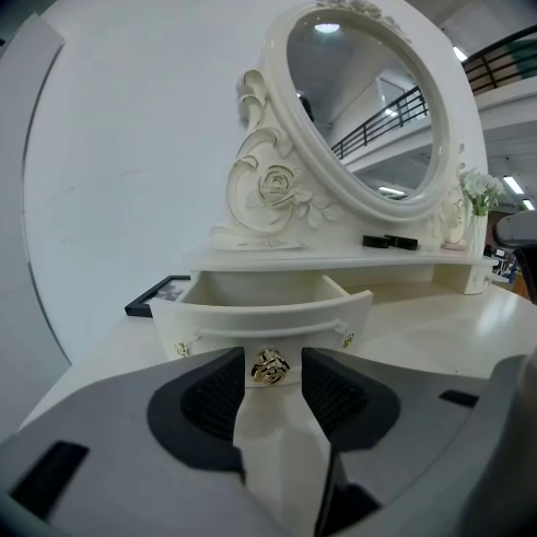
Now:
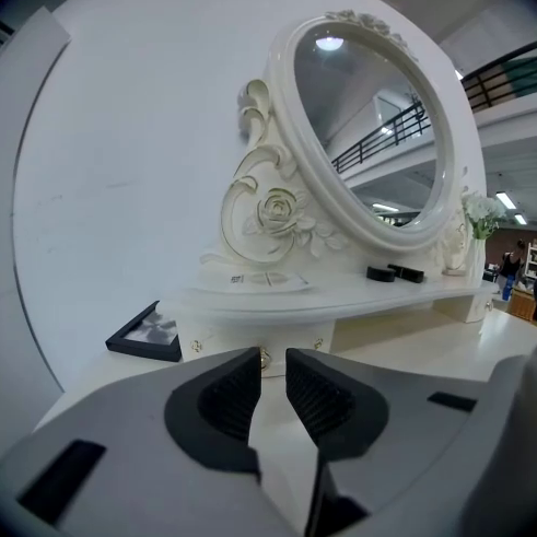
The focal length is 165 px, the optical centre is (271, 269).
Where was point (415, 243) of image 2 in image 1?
[410, 214]
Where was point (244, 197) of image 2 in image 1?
[246, 175]
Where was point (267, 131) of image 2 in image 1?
[264, 116]
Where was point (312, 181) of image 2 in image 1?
[307, 157]
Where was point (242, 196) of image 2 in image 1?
[244, 174]
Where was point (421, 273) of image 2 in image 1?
[415, 241]
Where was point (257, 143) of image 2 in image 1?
[256, 127]
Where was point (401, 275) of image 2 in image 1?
[397, 244]
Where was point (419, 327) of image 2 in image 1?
[416, 295]
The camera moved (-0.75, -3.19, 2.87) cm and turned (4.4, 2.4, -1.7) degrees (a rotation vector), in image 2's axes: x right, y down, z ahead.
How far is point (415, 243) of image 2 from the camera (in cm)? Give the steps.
Match in image 1: (410, 214)
Lens distortion: too large to triangulate
Depth ≈ 27.9 cm
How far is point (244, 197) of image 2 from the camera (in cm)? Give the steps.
Match in image 1: (246, 175)
Lens distortion: too large to triangulate
Depth ≈ 22.9 cm
